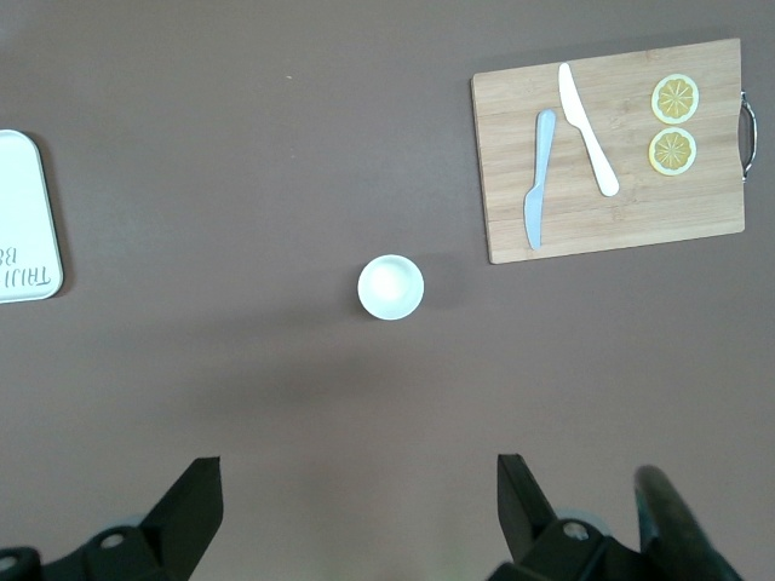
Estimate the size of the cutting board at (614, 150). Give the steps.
True size ≈ 32.9 cm
Endpoints: (481, 168), (736, 135)
Apparent size = √((736 - 481)² + (168 - 135)²) = 257 px
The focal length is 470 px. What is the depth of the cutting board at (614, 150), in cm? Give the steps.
Distance = focal length × true size / apparent size = 470 × 32.9 / 257 = 60.2 cm
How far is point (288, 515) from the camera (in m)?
0.67
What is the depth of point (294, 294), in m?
0.63
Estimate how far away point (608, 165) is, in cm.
59.6
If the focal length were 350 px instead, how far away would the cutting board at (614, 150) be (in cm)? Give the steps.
Distance = focal length × true size / apparent size = 350 × 32.9 / 257 = 44.8 cm
